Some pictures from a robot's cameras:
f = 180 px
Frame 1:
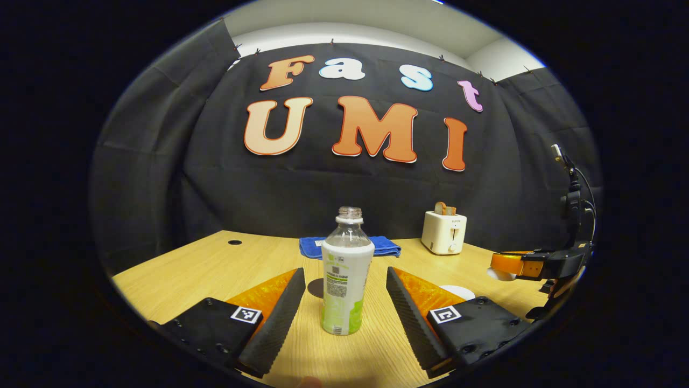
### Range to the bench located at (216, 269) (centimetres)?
31.4 centimetres.

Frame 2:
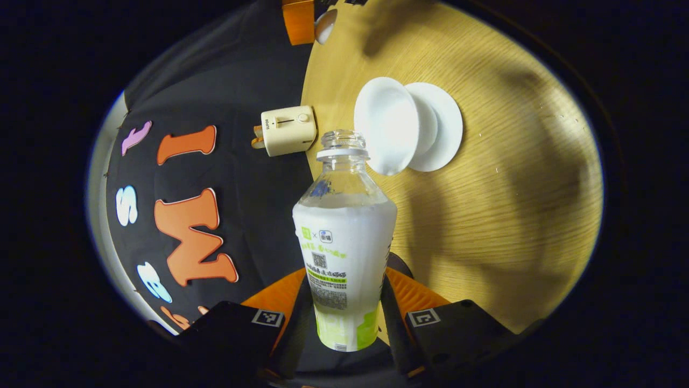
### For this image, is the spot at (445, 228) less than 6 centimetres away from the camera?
Nope.

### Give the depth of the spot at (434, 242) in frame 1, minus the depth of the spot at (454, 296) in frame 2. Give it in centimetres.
41.9 centimetres.

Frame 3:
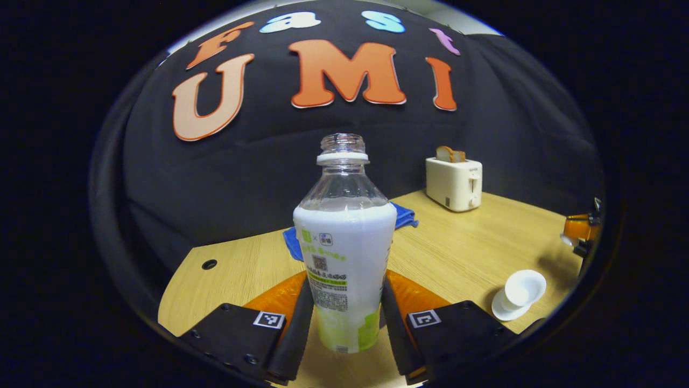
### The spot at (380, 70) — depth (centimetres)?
19.2 centimetres.

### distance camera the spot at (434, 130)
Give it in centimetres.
26.0 centimetres.

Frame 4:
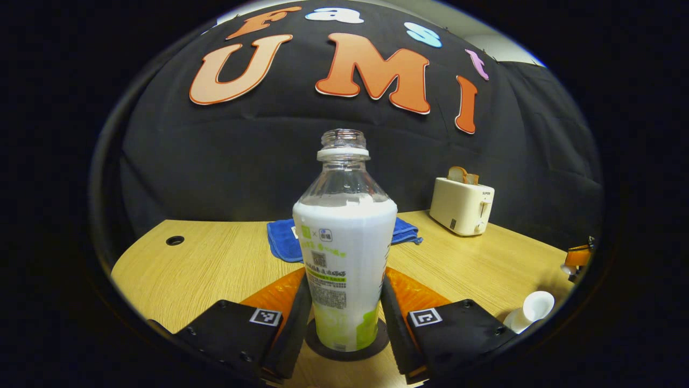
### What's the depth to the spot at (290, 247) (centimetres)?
14.2 centimetres.

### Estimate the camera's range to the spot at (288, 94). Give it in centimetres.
16.0 centimetres.

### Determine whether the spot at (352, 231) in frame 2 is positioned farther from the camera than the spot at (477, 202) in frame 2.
Nope.

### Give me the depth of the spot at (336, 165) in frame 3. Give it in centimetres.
9.6 centimetres.

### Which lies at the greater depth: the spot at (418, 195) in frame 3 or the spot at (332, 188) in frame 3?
The spot at (418, 195) in frame 3.

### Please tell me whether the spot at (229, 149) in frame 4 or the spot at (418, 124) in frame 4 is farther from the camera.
The spot at (418, 124) in frame 4.

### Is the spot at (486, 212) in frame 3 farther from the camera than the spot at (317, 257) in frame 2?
Yep.

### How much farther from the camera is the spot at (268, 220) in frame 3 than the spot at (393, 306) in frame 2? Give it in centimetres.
14.7 centimetres.

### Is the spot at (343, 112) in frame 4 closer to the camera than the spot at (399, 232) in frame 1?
Yep.

